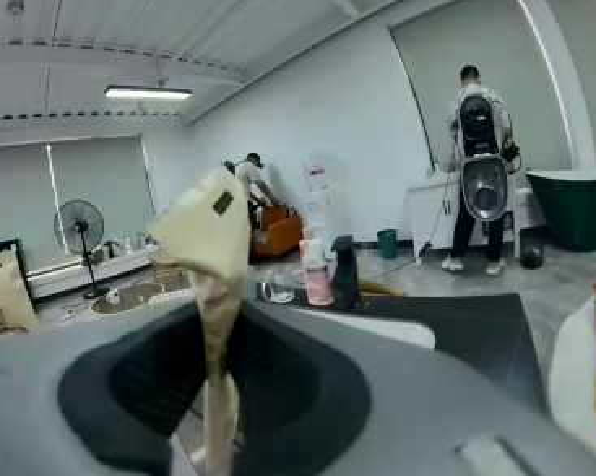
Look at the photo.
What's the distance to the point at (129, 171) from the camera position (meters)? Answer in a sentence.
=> The distance from the camera to the point at (129, 171) is 3.68 m.
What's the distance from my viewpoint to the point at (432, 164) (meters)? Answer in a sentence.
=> The range from the camera to the point at (432, 164) is 2.69 m.
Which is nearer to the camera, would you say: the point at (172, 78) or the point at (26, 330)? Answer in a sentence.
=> Comparing the point at (172, 78) with the point at (26, 330), the nearer to the camera is the point at (26, 330).
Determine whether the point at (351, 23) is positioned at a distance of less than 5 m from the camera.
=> yes
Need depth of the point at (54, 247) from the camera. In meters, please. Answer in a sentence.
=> Along the camera's viewing axis, the point at (54, 247) is 2.72 m out.
